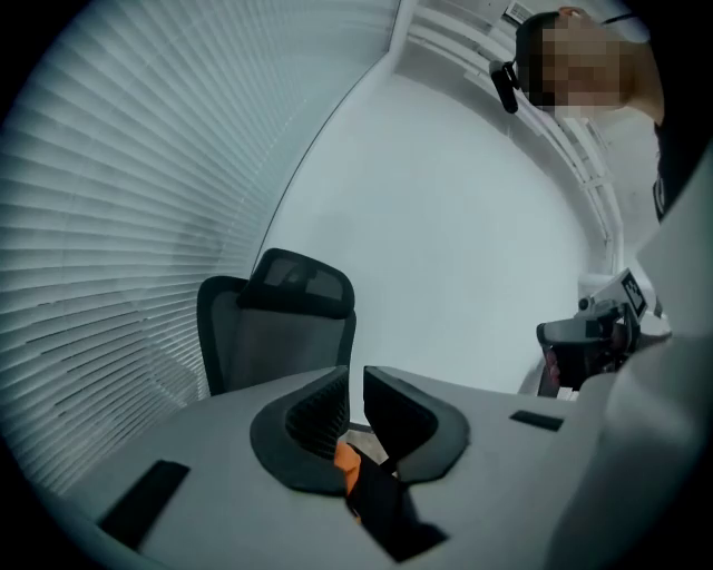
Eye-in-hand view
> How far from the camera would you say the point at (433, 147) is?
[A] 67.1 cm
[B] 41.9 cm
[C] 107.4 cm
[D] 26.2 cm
A
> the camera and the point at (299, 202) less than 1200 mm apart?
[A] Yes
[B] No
A
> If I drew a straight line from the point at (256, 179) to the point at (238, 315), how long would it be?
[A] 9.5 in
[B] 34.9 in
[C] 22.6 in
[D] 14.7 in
D
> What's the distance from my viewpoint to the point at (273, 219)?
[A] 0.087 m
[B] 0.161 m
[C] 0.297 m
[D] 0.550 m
D
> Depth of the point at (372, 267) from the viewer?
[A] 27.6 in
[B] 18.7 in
A
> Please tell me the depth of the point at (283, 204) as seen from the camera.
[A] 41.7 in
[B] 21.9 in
B
